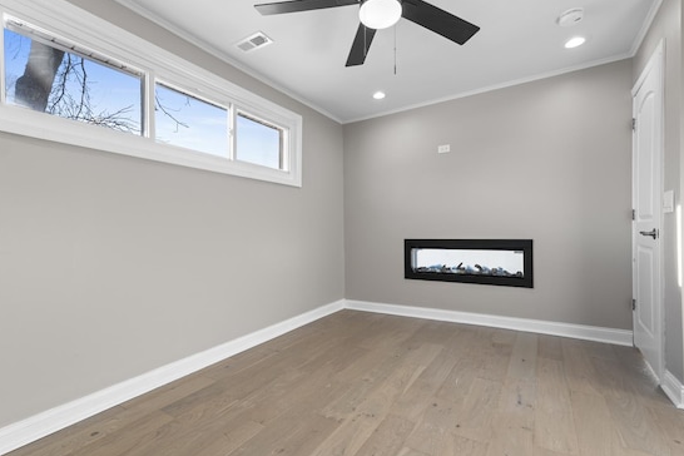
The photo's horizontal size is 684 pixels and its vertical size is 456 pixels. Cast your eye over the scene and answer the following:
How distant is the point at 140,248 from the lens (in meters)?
2.13

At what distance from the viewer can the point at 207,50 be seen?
2640 mm

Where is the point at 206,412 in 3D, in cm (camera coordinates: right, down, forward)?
(-84, 114, 186)

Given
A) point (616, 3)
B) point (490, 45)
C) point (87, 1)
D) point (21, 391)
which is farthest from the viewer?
point (490, 45)

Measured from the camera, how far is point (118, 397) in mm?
1954

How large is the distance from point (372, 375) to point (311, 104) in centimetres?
315

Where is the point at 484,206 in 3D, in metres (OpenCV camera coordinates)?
(1.61, -0.25, 3.60)

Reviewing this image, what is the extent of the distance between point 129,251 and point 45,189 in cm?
57

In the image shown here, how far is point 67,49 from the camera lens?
74.5 inches

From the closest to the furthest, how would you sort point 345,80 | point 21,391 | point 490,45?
point 21,391
point 490,45
point 345,80

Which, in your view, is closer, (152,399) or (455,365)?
(152,399)

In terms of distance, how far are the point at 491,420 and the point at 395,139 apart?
3292 mm

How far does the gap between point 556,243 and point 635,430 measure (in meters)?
1.90

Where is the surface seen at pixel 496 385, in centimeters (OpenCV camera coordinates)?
(109, 111, 220)

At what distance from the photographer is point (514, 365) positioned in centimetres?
253

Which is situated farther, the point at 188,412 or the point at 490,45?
the point at 490,45

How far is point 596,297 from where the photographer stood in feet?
10.0

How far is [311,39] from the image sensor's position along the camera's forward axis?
2.59m

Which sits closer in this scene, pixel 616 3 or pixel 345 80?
pixel 616 3

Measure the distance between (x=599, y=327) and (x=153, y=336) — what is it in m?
3.94

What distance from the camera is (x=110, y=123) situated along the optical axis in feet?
6.77

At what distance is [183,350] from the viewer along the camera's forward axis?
2.37m

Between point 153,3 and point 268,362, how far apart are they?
111 inches
